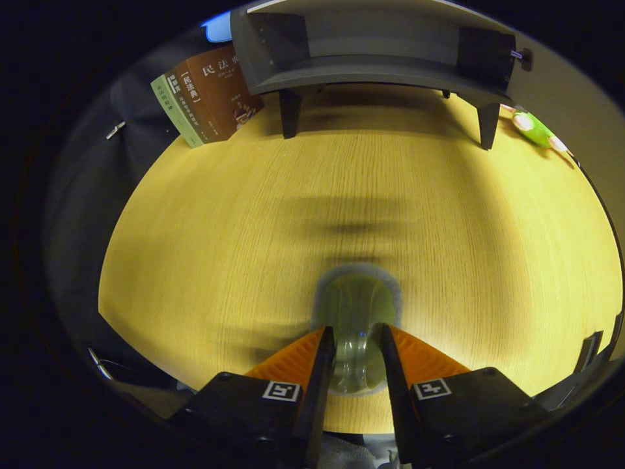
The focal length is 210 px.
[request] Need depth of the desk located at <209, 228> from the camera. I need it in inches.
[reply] 9.4 inches
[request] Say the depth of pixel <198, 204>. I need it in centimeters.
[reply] 26.7 centimeters
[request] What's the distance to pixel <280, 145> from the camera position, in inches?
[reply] 11.4 inches
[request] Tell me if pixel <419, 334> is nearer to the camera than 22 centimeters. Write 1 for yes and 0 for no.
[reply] 1
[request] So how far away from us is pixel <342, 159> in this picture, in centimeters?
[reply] 24.5 centimeters
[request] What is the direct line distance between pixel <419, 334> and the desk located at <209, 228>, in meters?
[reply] 0.254 meters
